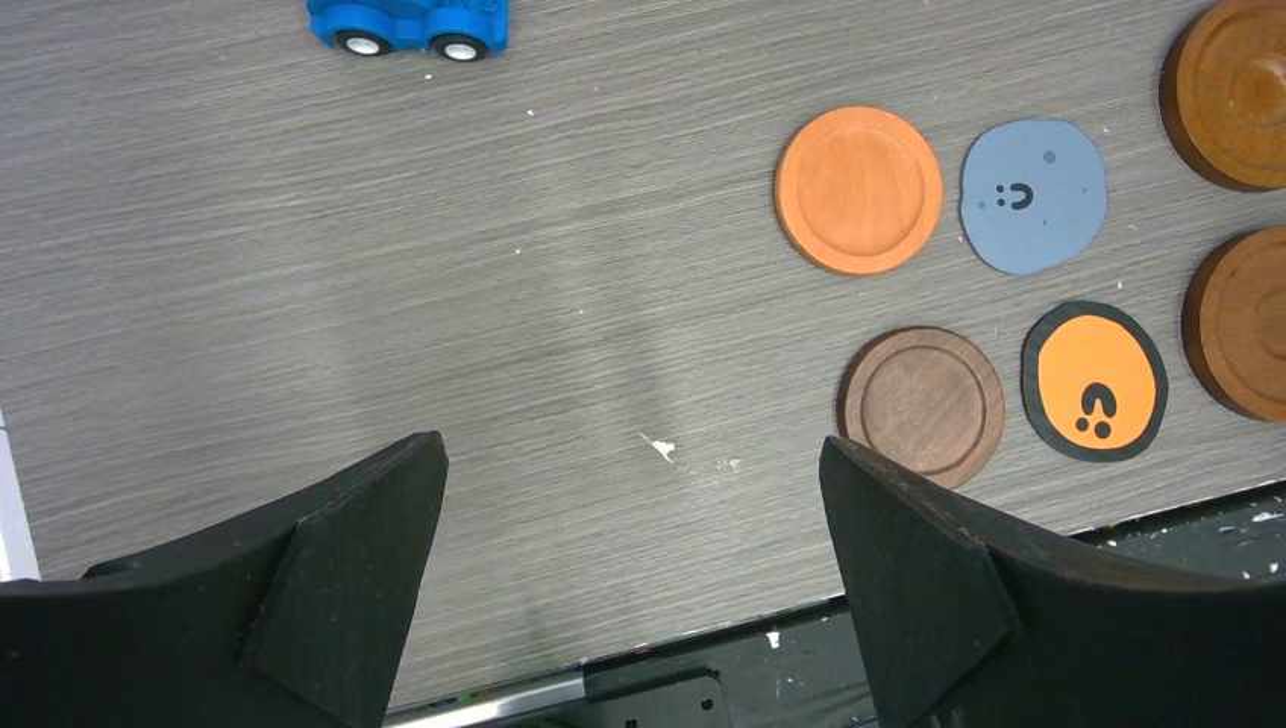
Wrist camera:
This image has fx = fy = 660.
how wide would u say the blue coaster at pixel (x=1033, y=196) is
A rough figure will do. For the blue coaster at pixel (x=1033, y=196), the width is 3 inches.
Tell me how far into the scene the small blue toy car sits, measured from the camera. A rough figure will do. From the lens, the small blue toy car is about 12 inches away.
How far away from the viewer does the blue coaster at pixel (x=1033, y=196) sit? A rough figure will do. Relative to the camera, the blue coaster at pixel (x=1033, y=196) sits at a depth of 14 inches.
Determine the physical width of the plain round orange wooden coaster at pixel (x=859, y=175). A rough figure will do. A grasp on the plain round orange wooden coaster at pixel (x=859, y=175) requires a jaw opening of about 4 inches.
Depth to the plain round orange wooden coaster at pixel (x=859, y=175), please. A rough figure will do. The image puts the plain round orange wooden coaster at pixel (x=859, y=175) at a depth of 14 inches.
